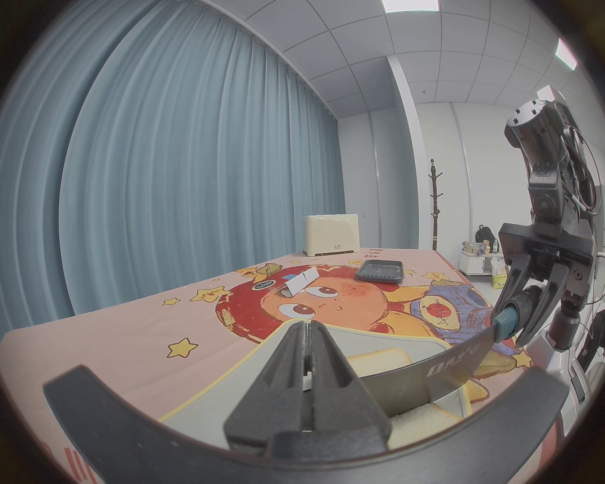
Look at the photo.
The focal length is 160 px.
depth check: the spot at pixel (312, 142) beyond the spot at pixel (232, 237)?
yes

How much distance separates the camera from the spot at pixel (153, 284)?
23.8 in

Which is at less depth: the spot at pixel (355, 322) or the spot at pixel (228, 226)?
the spot at pixel (355, 322)

